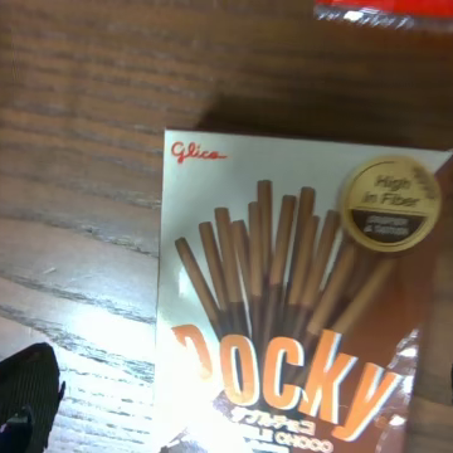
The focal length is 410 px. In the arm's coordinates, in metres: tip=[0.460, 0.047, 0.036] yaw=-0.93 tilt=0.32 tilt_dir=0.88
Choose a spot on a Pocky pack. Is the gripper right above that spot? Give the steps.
Pocky pack: at (290, 329)
Where the gripper would land: (255, 336)
Gap right in the image ≈ 0.010 m
Gap up in the image ≈ 0.003 m
Image right, in the arm's axes = (cos(yaw), sin(yaw)) = (cos(-0.93), sin(-0.93)) = (0.598, -0.802)
Image up, in the arm's axes = (-sin(yaw), cos(yaw)) = (0.802, 0.598)
Move = gap right * image right + gap up * image up = 0.010 * (0.598, -0.802) + 0.003 * (0.802, 0.598) = (0.008, -0.006) m
Target = tip + move = (0.460, 0.047) + (0.008, -0.006) = (0.468, 0.041) m
Length of the move = sqrt(0.008^2 + (-0.006)^2) = 0.010 m
Lined up (within 0.02 m)? 0.010 < 0.02, so yes
